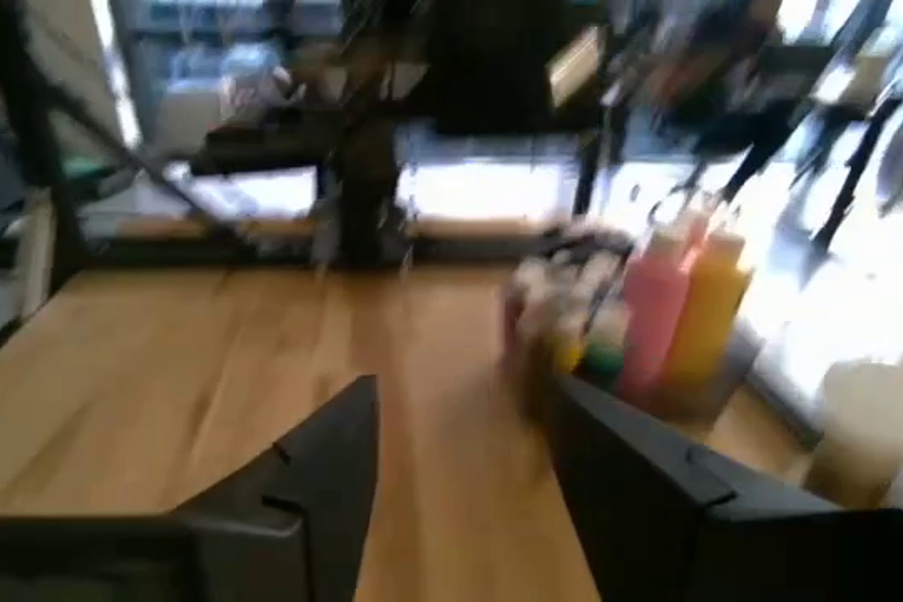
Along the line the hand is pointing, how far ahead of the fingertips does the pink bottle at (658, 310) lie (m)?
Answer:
0.30 m.
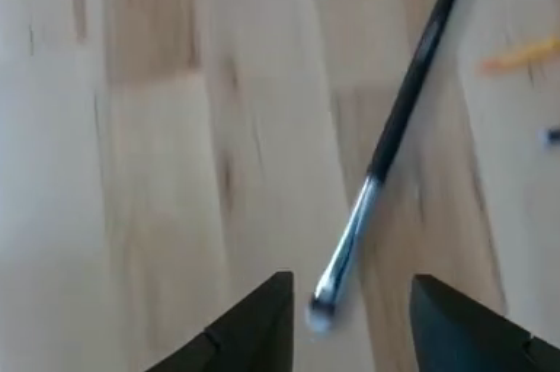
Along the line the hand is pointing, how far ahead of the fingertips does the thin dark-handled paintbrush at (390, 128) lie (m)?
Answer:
0.06 m.
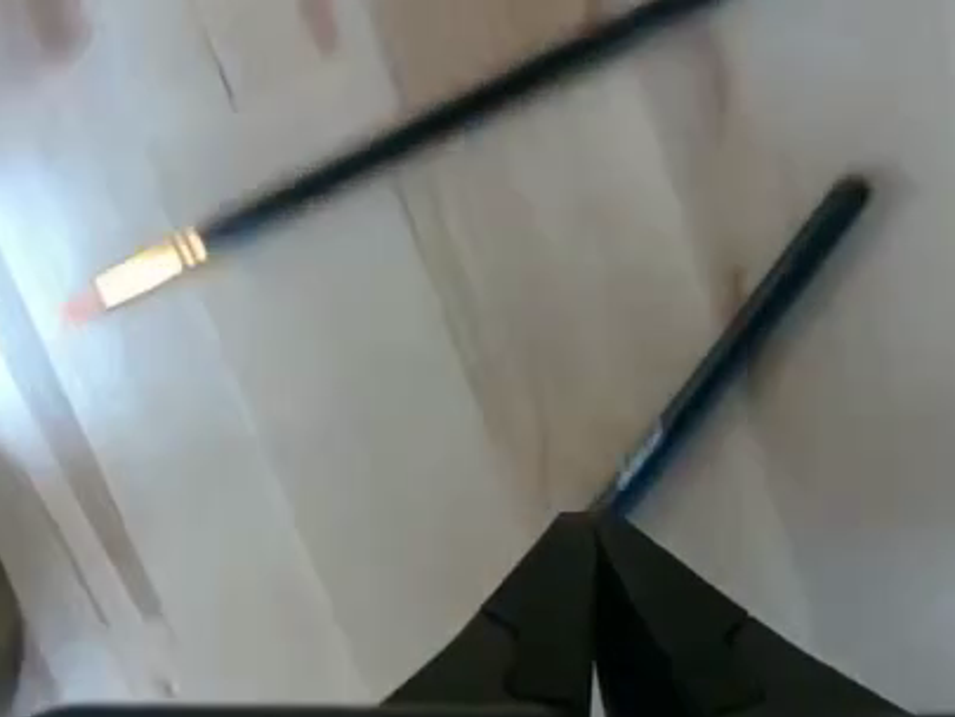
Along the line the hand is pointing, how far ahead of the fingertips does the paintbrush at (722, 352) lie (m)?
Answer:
0.02 m.
